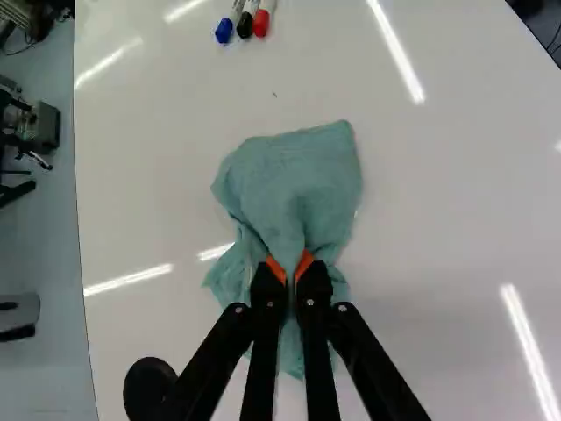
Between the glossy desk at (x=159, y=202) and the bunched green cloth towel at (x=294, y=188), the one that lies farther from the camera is the glossy desk.
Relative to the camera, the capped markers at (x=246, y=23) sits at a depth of 267mm.
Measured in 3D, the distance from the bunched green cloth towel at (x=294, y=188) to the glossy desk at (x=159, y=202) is 194mm.
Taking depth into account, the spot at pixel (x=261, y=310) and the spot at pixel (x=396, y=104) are 232mm apart.
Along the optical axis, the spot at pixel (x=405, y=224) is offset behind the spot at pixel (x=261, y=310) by 72mm.
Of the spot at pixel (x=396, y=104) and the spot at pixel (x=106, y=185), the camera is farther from the spot at pixel (x=106, y=185).
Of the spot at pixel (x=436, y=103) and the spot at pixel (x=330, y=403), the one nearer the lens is the spot at pixel (x=330, y=403).
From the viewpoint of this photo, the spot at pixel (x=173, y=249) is 259mm away.
